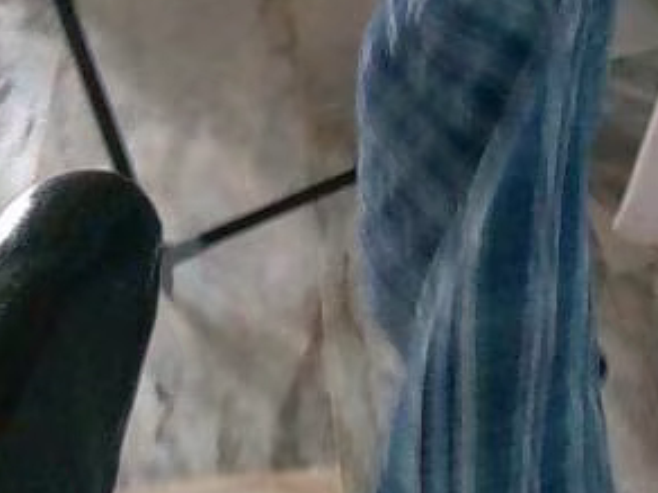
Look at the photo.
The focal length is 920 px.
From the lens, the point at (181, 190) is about 102.8 centimetres away.
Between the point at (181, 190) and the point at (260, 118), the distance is 14.0 centimetres.
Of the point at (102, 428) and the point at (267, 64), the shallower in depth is the point at (102, 428).
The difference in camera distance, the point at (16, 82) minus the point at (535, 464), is 94.2 centimetres.
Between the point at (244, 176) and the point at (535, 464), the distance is 87.3 centimetres.
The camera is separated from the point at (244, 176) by 104.1 centimetres.
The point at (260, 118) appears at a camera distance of 109.6 centimetres.
